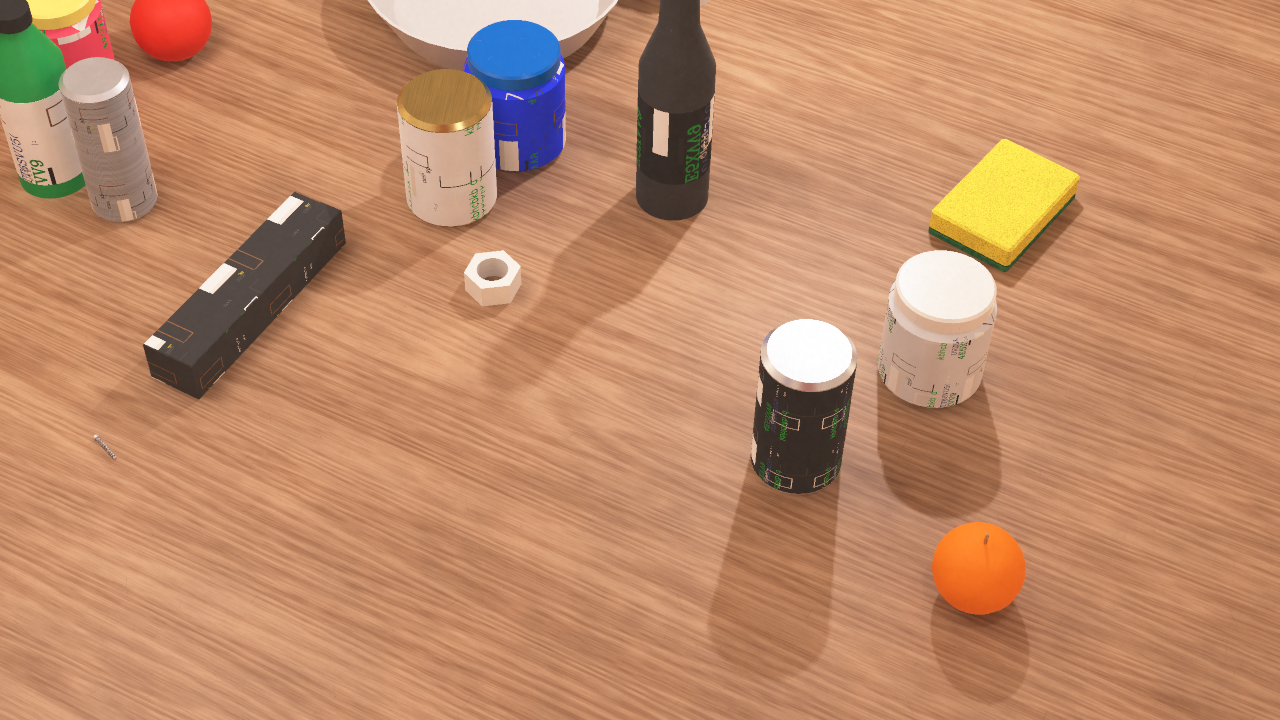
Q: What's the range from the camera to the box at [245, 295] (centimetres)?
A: Measured from the camera, the box at [245, 295] is 144 centimetres away.
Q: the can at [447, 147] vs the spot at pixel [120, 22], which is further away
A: As for the can at [447, 147] and the spot at pixel [120, 22], the farther away is the spot at pixel [120, 22].
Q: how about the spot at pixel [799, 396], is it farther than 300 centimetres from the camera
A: no
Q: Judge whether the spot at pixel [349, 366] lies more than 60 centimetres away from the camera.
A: yes
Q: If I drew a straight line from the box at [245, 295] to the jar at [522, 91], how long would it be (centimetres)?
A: The distance separating the box at [245, 295] and the jar at [522, 91] is roughly 28 centimetres.
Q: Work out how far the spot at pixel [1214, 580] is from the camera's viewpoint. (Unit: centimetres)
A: Along the camera's viewing axis, the spot at pixel [1214, 580] is 133 centimetres out.
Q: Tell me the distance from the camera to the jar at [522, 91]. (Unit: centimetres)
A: The distance between the lens and the jar at [522, 91] is 153 centimetres.
